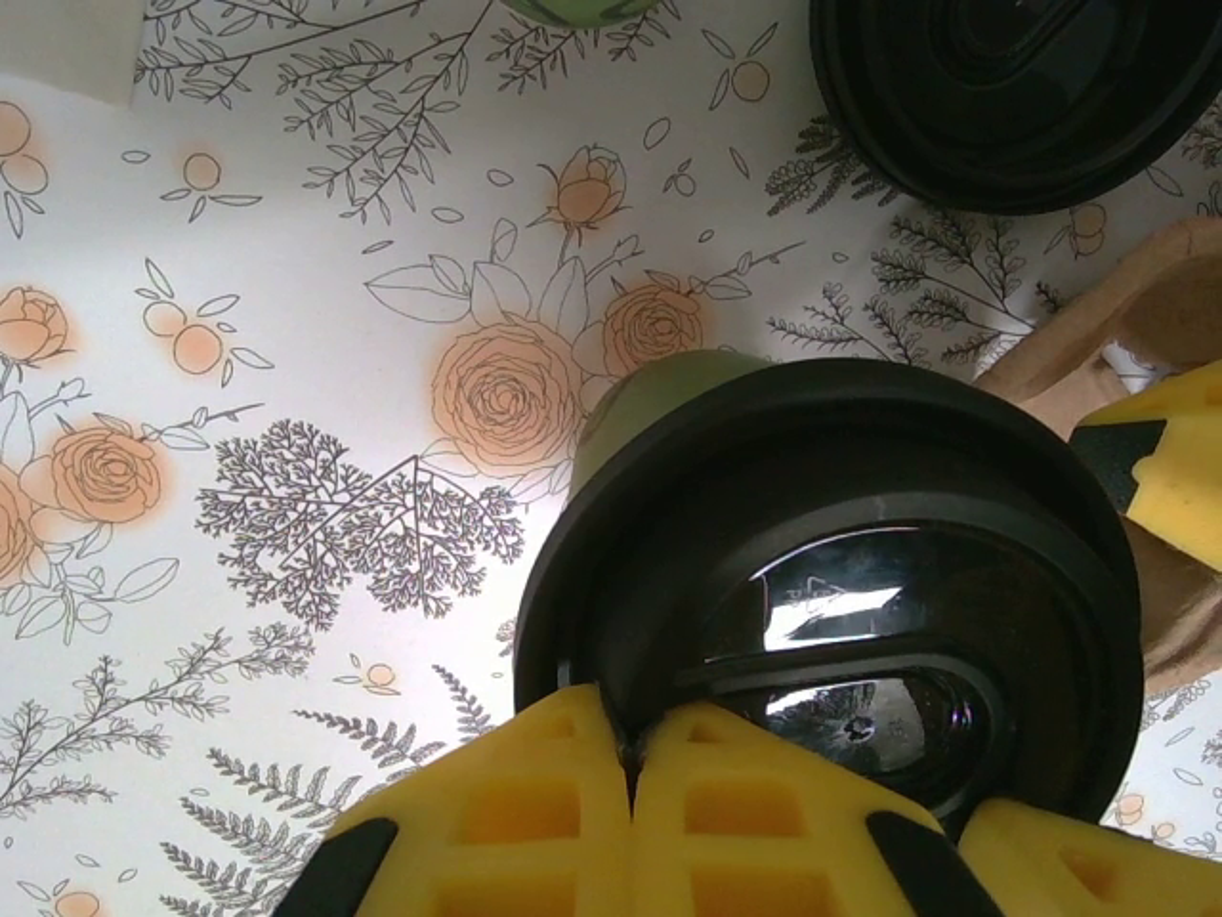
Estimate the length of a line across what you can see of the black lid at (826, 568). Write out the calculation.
Actual size ~ 7.4 cm
Opposite edges: (575, 499), (1138, 655)
Apparent size = sqrt((1138 - 575)**2 + (655 - 499)**2) = 584 px
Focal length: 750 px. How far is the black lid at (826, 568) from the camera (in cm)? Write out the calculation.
Depth = focal length * actual size / apparent size = 750 * 7.4 / 584 = 9.5 cm
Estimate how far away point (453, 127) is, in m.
0.176
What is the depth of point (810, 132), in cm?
18.4
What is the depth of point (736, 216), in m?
0.188
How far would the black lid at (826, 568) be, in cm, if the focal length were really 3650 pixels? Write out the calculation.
Depth = focal length * actual size / apparent size = 3650 * 7.4 / 584 = 46.2 cm
